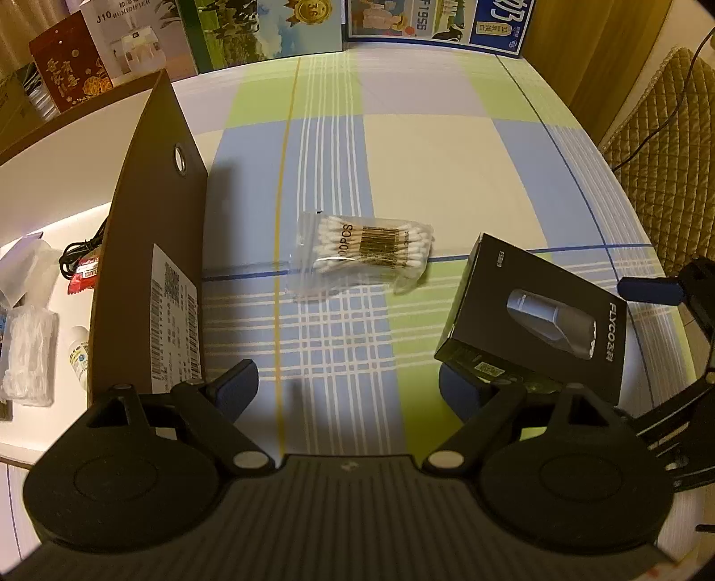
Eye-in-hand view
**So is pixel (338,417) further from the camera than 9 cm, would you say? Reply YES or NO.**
YES

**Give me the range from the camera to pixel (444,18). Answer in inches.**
Approximately 13.6 in.

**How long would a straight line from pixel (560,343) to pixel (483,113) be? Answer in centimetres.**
It's about 27.3 cm.

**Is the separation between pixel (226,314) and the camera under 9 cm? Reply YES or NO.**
NO

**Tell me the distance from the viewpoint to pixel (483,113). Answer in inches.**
It's roughly 12.4 in from the lens.

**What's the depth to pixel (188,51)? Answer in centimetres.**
Somewhere near 32.1 cm.

